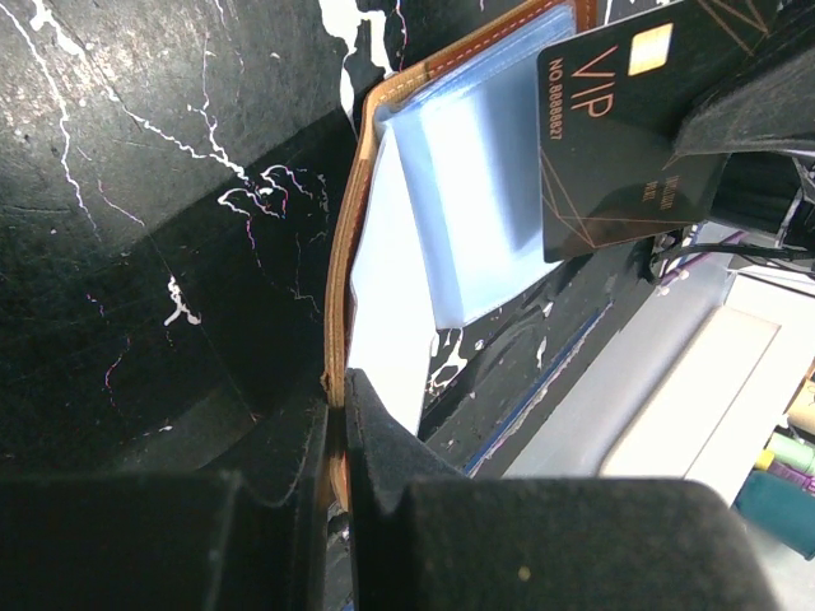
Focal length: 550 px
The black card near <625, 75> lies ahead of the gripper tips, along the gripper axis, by 5 cm.
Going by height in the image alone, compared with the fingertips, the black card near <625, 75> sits higher.
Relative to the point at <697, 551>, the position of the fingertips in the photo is higher.
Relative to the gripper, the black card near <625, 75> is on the right.
